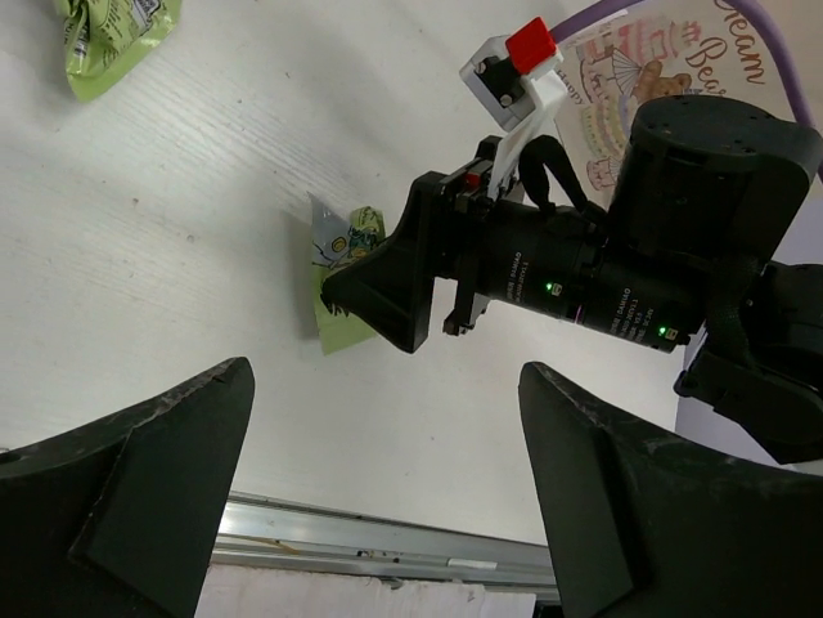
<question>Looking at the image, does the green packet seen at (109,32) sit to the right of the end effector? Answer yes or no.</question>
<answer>No</answer>
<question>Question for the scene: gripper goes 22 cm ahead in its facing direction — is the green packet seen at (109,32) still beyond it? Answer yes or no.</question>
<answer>No</answer>
